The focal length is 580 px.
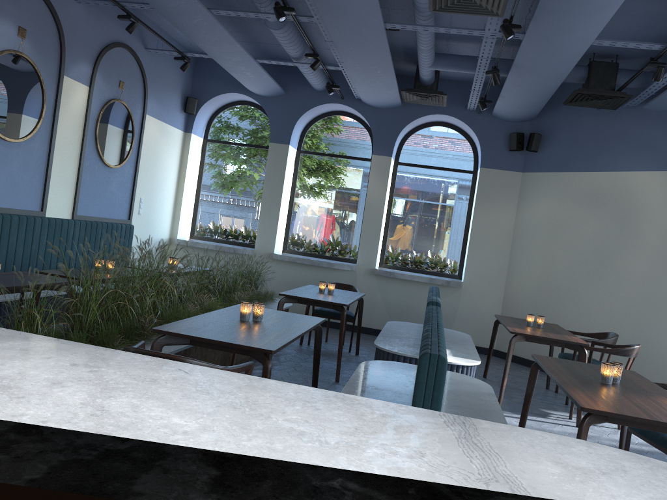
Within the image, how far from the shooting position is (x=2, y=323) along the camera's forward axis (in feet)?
16.5

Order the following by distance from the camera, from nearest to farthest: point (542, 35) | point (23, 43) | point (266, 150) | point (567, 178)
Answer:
point (542, 35) → point (23, 43) → point (567, 178) → point (266, 150)

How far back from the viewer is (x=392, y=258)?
9116mm

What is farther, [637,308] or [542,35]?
[637,308]

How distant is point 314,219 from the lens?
30.6 ft

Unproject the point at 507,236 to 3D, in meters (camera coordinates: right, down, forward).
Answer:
(2.51, -0.20, 8.33)

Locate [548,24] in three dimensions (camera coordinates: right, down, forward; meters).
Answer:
(1.80, -1.89, 4.83)

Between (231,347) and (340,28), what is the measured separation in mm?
3649

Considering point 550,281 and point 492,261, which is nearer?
point 550,281

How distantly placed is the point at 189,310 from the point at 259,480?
13.6ft

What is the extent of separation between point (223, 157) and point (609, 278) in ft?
20.0

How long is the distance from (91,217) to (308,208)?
3.46 metres

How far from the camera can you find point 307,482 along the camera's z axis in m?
0.87

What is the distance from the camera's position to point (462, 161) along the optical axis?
8929 millimetres

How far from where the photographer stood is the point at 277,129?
8922 millimetres

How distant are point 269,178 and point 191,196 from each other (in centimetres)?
148

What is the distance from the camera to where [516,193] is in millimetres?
8312

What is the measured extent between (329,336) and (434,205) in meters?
2.68

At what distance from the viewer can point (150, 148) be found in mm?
8180

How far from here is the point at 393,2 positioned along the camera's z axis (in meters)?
6.04

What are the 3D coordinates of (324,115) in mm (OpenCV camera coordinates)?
(-152, -2161, 9281)

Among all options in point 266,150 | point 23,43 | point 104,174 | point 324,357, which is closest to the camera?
point 23,43
